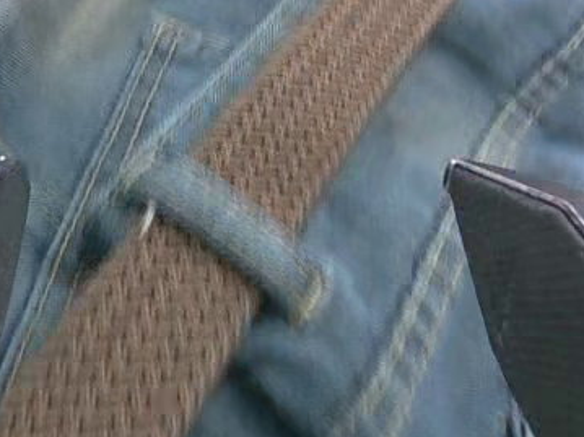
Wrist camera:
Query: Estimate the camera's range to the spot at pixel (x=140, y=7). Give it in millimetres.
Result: Roughly 180 millimetres
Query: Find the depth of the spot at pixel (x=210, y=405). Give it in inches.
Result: Roughly 5.0 inches
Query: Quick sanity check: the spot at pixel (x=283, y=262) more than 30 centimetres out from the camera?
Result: No
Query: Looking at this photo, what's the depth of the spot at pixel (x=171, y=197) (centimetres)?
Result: Roughly 13.6 centimetres
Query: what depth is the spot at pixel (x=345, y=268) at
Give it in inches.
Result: Roughly 6.0 inches
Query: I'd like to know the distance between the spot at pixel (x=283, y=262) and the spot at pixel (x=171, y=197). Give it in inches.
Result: Roughly 1.1 inches
